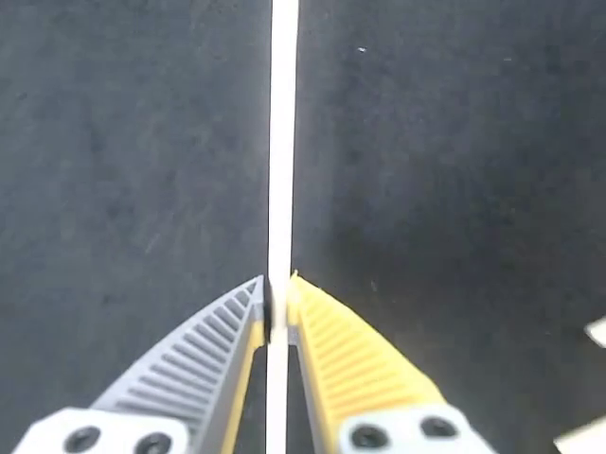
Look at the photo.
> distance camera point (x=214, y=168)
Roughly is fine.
6 in.
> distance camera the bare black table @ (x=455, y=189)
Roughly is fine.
6 in.
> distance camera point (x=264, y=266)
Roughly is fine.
7 in.
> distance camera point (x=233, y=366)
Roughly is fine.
4 in.
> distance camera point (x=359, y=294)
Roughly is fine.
7 in.
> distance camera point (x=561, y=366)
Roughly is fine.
7 in.
